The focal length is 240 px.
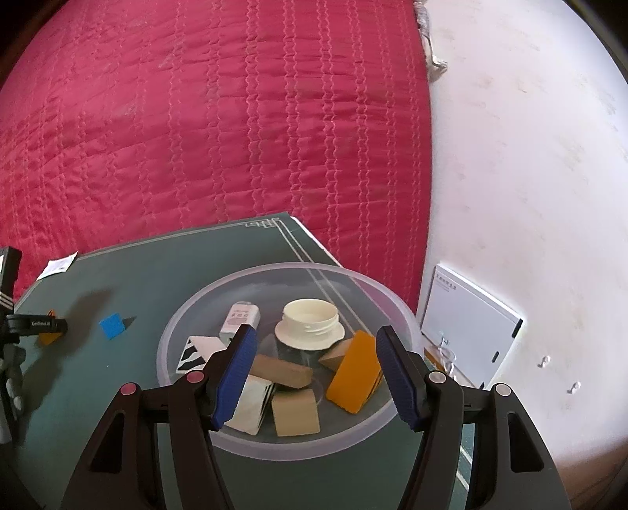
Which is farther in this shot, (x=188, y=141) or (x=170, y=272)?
(x=188, y=141)

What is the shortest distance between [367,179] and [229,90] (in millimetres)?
454

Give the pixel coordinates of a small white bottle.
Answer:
(240,320)

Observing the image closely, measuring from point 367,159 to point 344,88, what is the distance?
220 mm

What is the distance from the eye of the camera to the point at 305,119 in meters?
0.543

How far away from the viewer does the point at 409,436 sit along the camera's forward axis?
133 millimetres

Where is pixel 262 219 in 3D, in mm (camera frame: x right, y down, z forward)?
(-132, -117, 592)

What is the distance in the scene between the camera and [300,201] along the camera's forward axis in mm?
629

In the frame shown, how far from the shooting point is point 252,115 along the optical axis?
1.635ft

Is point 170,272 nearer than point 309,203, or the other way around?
point 170,272

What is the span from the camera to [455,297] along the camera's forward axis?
73.7 centimetres

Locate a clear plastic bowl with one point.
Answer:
(376, 290)

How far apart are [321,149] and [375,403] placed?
596mm

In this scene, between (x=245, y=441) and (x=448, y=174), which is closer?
(x=245, y=441)

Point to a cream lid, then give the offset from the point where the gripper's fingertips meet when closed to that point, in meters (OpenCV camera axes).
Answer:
[309,320], offset (-0.005, 0.012, 0.079)

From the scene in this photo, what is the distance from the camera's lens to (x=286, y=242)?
451 mm

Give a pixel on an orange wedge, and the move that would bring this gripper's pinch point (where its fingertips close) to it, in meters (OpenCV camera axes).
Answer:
(353,373), offset (0.027, 0.042, 0.034)

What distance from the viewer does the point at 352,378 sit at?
0.530 feet

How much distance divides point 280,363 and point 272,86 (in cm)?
61.5

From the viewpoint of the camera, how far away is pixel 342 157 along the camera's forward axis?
2.011 ft

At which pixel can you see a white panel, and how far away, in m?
[471, 326], 0.670 m

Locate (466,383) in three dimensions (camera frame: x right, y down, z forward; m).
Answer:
(0.561, 0.436, 0.684)
